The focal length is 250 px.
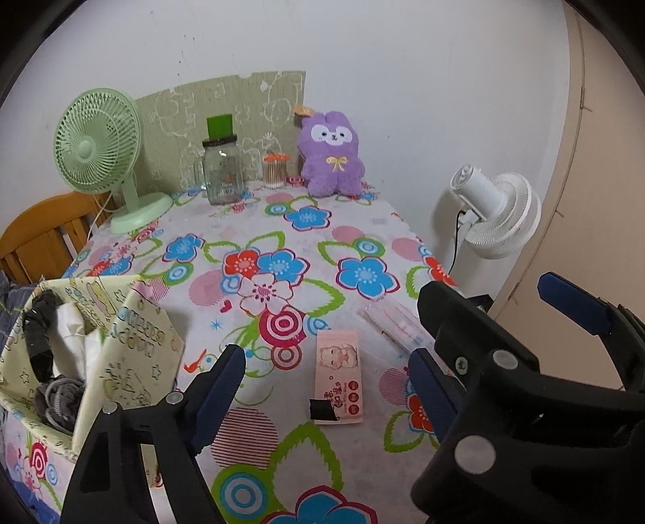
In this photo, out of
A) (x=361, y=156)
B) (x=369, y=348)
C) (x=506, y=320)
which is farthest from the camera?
(x=506, y=320)

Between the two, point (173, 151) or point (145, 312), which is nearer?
point (145, 312)

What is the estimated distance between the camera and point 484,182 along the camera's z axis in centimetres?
52.1

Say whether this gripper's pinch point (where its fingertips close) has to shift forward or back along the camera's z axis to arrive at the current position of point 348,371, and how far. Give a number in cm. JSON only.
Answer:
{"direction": "forward", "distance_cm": 7.9}

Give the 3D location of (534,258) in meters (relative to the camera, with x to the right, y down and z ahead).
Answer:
(0.999, -0.111, 0.865)

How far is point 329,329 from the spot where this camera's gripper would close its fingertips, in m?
0.123

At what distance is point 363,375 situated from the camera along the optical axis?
21.5cm

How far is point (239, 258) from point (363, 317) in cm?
19.4

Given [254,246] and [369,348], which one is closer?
[369,348]

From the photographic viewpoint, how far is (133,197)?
1.371 feet

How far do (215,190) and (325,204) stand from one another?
0.746ft

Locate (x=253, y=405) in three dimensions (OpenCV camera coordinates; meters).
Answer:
(-0.062, 0.107, 0.189)

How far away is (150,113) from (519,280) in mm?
1589

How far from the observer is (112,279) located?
0.510ft

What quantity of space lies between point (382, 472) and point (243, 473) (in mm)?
108

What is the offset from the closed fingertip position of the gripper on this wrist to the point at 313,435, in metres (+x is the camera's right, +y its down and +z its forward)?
(-0.009, 0.089, 0.042)

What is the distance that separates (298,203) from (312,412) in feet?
1.303

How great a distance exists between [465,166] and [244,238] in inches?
23.66

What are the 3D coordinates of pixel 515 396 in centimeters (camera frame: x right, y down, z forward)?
(3.9, 2.4, 3.6)

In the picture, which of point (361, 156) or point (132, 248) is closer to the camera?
point (132, 248)

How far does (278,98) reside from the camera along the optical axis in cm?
46.0

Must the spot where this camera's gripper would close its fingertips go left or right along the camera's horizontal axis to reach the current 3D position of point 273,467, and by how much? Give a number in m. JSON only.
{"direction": "left", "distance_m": 0.039}

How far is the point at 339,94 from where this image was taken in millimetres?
478

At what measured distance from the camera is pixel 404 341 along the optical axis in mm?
223

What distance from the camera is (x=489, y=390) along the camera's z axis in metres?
0.042

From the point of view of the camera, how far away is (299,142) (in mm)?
488

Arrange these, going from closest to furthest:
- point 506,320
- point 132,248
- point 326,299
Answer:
point 326,299 < point 132,248 < point 506,320
